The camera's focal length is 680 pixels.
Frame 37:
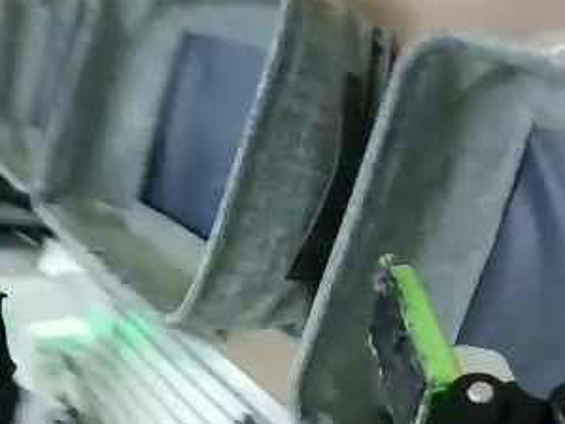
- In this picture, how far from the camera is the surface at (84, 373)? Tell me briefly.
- Looks like 98.9cm.
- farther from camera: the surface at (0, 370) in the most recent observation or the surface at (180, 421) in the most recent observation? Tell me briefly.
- Looks like the surface at (180, 421) in the most recent observation.
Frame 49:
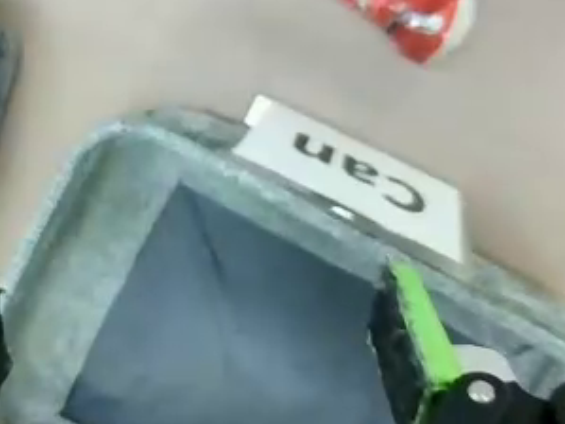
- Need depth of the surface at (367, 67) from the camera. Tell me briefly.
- Around 34.9cm.
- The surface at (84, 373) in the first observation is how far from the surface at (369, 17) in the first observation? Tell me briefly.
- My estimate is 74.5cm.
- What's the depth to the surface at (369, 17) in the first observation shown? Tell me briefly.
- The surface at (369, 17) in the first observation shown sits about 44.9cm away.
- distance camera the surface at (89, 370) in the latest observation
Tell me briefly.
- Somewhere near 37.6cm.
